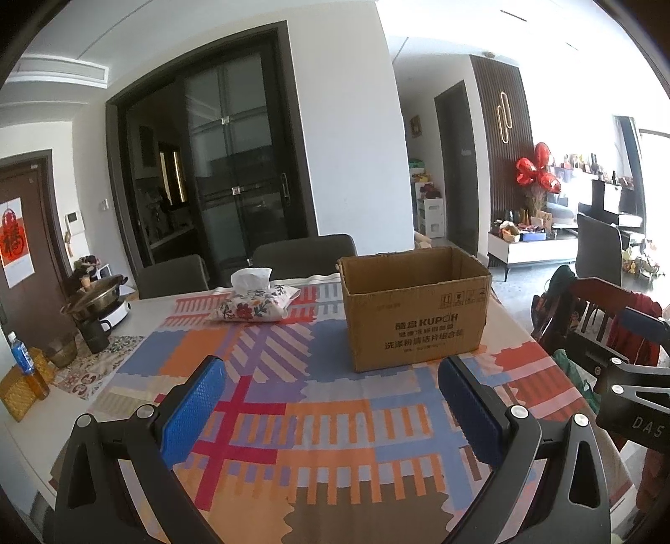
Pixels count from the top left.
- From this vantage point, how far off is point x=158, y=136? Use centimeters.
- around 221.9 centimeters
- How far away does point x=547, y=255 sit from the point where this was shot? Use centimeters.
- around 194.3 centimeters
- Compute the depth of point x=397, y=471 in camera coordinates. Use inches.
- around 9.3 inches
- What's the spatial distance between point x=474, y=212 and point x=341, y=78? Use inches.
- around 88.8 inches
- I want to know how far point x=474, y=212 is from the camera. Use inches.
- around 104.8 inches
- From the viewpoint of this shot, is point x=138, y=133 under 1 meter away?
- no
